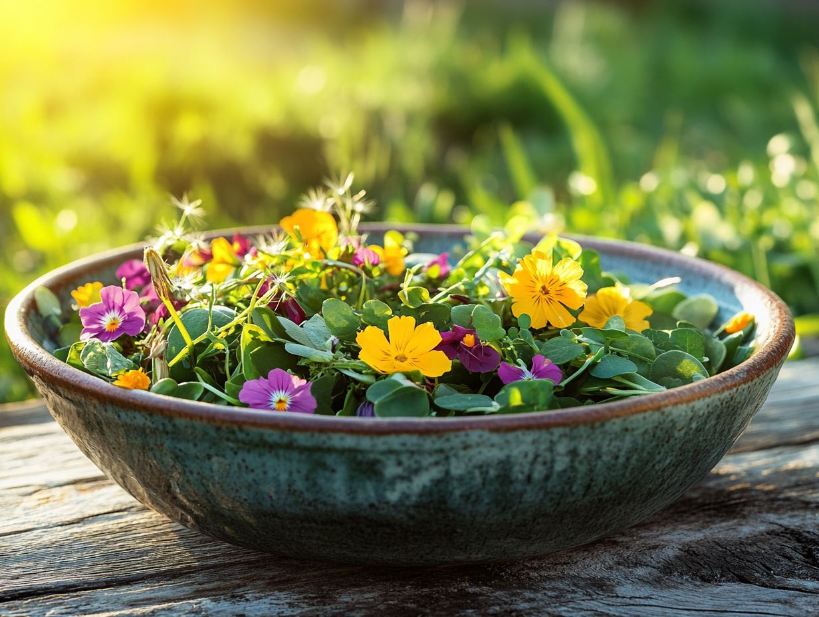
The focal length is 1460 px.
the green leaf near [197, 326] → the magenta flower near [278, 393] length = 0.06 m
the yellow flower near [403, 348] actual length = 0.03 m
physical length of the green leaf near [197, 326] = 0.03 m
